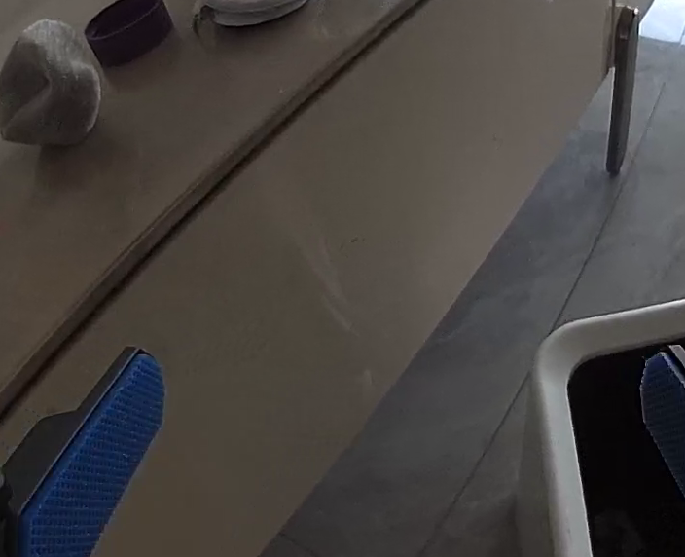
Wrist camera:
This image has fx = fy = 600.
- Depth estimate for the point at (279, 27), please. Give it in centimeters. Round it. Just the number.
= 25
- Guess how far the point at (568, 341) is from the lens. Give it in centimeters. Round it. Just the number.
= 26
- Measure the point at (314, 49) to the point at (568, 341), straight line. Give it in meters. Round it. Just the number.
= 0.17
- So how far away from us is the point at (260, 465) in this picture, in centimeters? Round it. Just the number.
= 31
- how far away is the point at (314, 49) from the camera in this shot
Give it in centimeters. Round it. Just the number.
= 23
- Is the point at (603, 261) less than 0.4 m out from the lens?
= no
